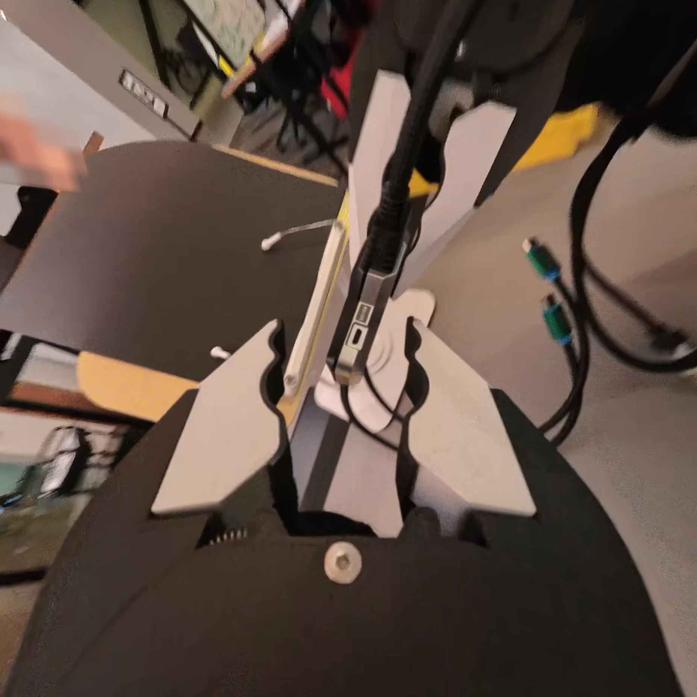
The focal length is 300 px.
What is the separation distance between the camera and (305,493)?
0.479m

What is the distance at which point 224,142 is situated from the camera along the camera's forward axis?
15.238ft

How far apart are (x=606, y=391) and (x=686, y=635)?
18.1 centimetres

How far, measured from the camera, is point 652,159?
34.0 cm

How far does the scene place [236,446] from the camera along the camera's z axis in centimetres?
7.3

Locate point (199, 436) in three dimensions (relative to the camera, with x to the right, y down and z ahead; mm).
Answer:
(-37, 22, 75)

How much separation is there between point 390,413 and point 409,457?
1.197 feet

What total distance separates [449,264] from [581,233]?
193 mm

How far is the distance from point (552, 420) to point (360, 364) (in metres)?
0.253

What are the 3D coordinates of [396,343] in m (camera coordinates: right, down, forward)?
(0.072, -0.008, 0.465)

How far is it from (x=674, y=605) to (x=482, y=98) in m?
0.365

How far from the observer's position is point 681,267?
29.2 cm

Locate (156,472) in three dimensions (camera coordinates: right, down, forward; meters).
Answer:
(-0.043, 0.028, 0.066)

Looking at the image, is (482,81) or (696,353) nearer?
(482,81)

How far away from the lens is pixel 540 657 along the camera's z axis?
0.130 ft

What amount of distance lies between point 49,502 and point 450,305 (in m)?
4.820

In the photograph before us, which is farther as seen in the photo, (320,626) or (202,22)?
(202,22)

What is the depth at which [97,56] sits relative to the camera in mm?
4943

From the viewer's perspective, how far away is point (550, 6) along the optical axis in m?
0.121

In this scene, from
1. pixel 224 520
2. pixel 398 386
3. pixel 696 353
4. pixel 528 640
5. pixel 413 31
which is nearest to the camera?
pixel 528 640

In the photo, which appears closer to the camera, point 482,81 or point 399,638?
point 399,638

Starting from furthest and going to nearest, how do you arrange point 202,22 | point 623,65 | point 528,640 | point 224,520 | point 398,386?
point 202,22
point 398,386
point 623,65
point 224,520
point 528,640

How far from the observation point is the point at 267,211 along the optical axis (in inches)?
14.71
